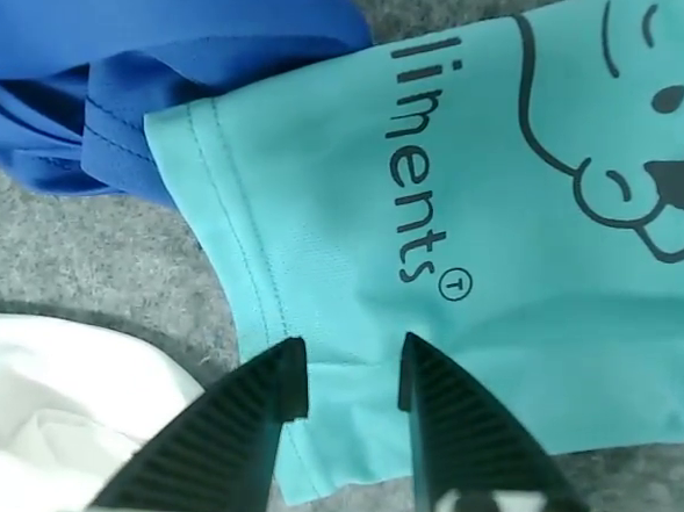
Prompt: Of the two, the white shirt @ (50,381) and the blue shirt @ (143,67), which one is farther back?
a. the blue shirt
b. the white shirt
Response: b

